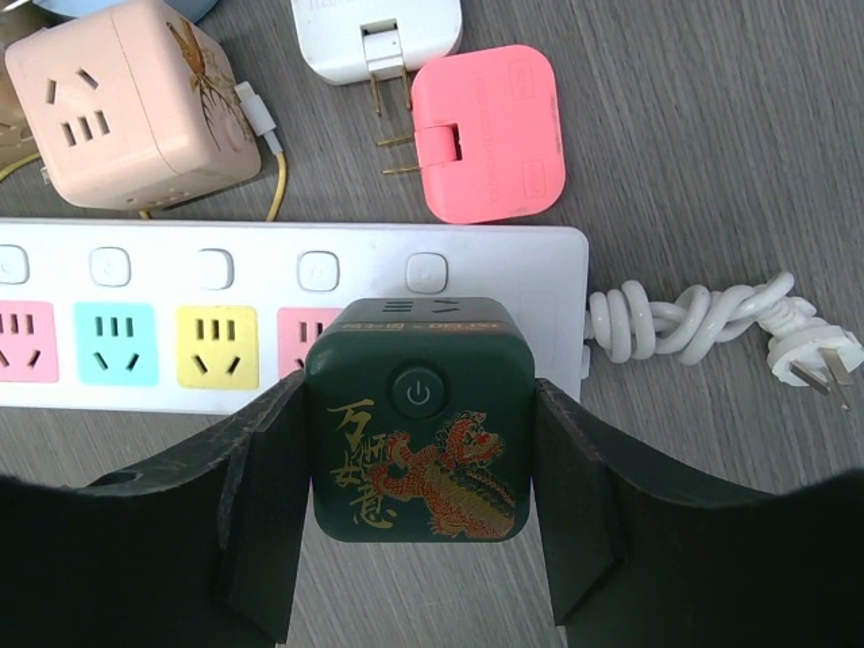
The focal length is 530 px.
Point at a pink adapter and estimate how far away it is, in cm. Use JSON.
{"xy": [130, 101], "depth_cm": 17.3}
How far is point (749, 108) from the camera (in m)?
0.212
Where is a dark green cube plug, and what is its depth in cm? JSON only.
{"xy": [421, 384], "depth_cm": 12.6}
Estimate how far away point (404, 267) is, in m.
0.199
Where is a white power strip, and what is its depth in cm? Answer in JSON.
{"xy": [95, 290], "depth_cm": 20.7}
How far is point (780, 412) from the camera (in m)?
0.232
